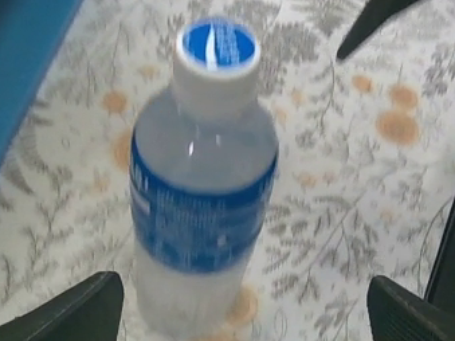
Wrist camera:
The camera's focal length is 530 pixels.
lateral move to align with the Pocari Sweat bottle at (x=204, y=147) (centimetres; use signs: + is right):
-1.4
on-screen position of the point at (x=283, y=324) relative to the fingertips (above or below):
below
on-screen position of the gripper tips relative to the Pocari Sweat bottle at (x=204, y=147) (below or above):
below
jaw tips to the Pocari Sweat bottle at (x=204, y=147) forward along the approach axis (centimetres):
6.3
